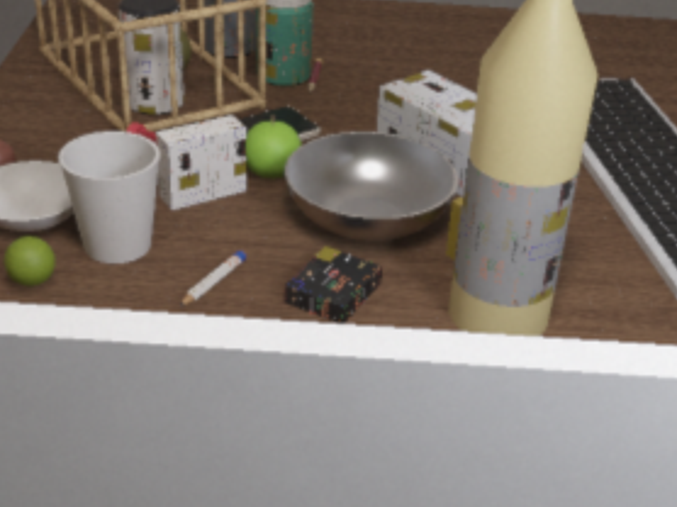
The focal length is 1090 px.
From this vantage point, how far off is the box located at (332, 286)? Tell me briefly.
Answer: 943 millimetres.
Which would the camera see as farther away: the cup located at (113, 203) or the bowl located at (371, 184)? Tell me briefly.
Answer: The bowl is further.
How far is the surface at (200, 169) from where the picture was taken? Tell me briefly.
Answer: The surface at (200, 169) sits about 1066 millimetres away.
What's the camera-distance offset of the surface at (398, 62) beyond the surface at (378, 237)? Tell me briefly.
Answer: About 385 millimetres further away.
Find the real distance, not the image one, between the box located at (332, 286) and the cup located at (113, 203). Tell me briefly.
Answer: Close to 203 millimetres.
